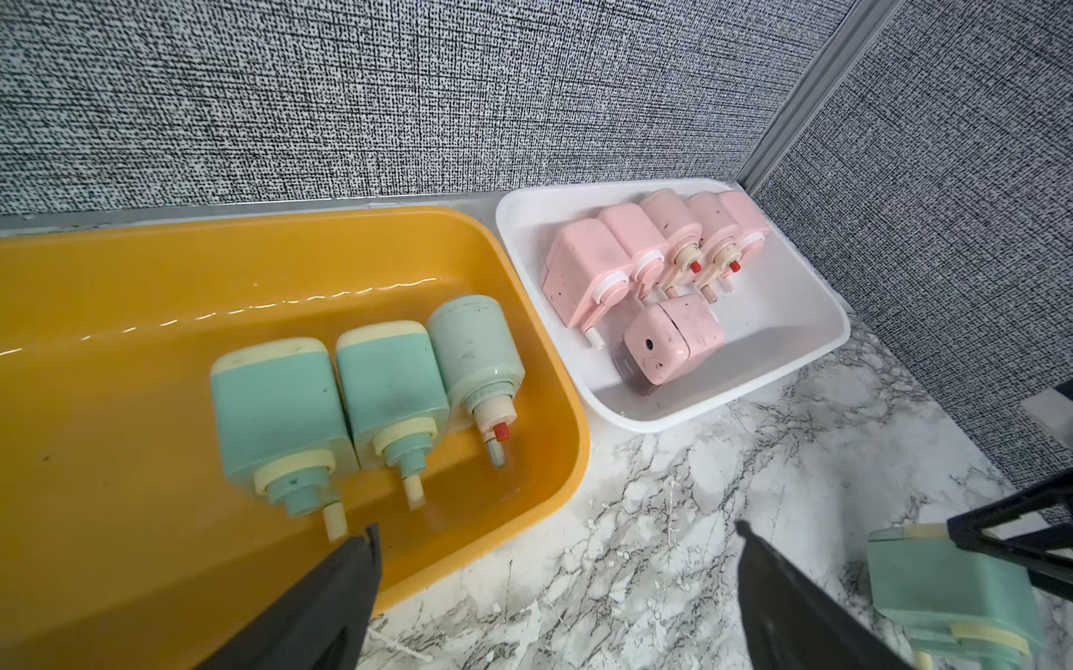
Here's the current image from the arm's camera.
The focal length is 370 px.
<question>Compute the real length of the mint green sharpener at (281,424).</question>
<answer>8.6 centimeters</answer>
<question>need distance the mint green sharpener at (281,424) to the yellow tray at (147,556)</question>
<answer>11.5 centimeters</answer>
